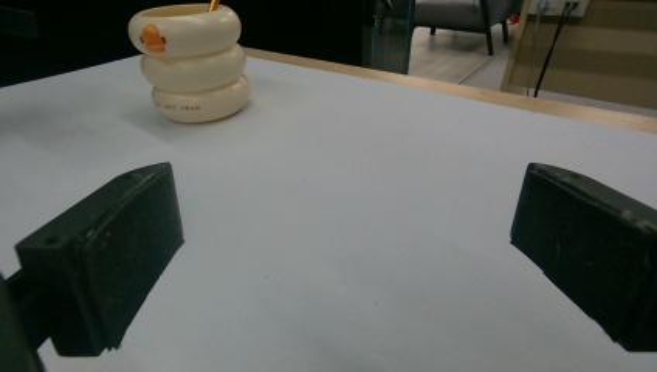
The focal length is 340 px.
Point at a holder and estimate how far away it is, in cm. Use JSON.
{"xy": [192, 62], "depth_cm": 30.8}
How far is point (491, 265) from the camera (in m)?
0.182
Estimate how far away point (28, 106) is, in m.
0.401
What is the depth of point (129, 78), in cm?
48.0
